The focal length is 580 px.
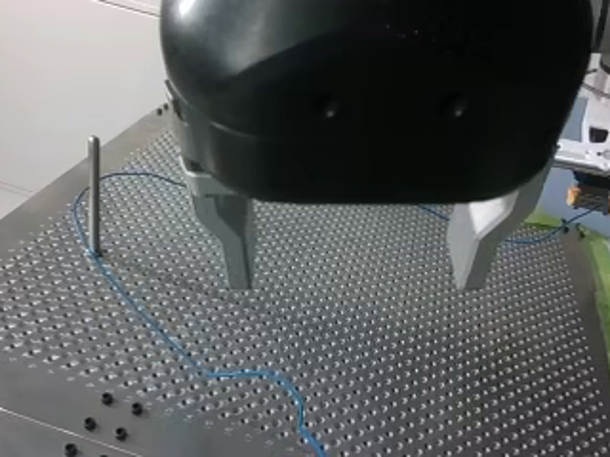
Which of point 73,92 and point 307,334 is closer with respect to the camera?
point 307,334

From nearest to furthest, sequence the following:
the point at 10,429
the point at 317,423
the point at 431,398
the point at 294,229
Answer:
the point at 10,429 < the point at 317,423 < the point at 431,398 < the point at 294,229

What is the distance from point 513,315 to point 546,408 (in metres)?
0.162

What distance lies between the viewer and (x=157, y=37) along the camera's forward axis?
1542mm

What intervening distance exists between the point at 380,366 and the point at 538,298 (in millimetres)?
315

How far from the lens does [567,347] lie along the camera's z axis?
749 millimetres

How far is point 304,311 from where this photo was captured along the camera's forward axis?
0.704m

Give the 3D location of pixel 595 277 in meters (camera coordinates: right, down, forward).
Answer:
(0.462, 0.077, 0.916)

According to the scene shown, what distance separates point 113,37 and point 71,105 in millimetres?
270

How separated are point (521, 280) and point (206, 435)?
54.0 centimetres

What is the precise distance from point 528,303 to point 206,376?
1.557 ft

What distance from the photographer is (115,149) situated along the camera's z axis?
945mm

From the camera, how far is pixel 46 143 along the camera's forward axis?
181.0 cm

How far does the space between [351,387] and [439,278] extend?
268 millimetres

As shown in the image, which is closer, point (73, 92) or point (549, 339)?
point (549, 339)

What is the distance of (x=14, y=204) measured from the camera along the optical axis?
6.193ft

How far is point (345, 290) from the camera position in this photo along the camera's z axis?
754mm

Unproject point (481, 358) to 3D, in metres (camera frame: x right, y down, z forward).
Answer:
(0.214, 0.159, 0.697)

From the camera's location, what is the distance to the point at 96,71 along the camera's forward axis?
1.641 m

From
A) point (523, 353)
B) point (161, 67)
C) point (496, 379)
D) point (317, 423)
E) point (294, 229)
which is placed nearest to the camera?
point (317, 423)

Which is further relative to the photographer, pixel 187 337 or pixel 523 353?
pixel 523 353

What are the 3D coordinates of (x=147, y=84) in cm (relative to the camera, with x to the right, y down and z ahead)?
(-43.4, -39.7, 162.4)

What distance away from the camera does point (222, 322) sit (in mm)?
659
